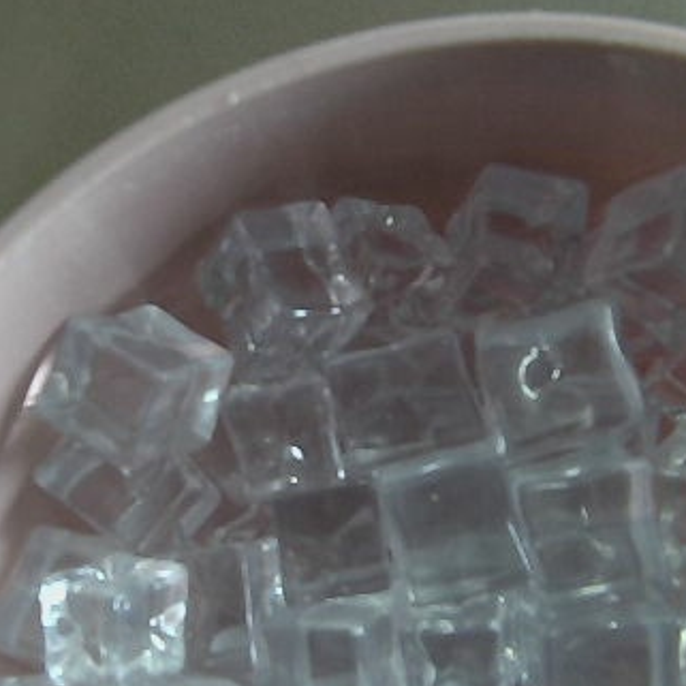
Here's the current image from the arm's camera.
Q1. Depth estimate for the ice at [556, 379], please. Round it.
A1. 17 cm.

Q2. Can the hand, opened 5.5 cm, get around the ice at [556, 379]?
A2. Yep.

